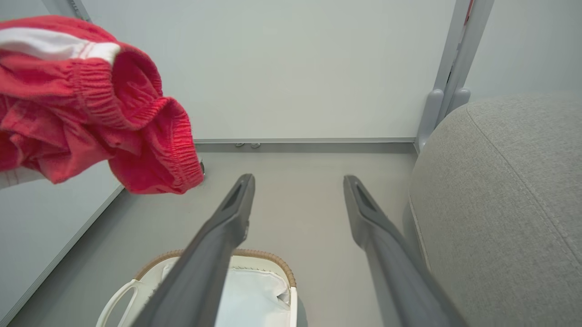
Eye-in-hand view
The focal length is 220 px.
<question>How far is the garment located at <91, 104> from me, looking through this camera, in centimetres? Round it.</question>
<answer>12 cm.</answer>
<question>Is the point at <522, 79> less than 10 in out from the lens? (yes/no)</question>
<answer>No.</answer>
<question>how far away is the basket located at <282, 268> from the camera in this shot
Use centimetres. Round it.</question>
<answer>37 cm.</answer>
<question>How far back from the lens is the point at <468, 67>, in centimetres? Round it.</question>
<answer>55 cm.</answer>
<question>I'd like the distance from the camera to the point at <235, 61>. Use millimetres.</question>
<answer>625 mm.</answer>
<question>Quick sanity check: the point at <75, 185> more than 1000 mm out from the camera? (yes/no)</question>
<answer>No.</answer>
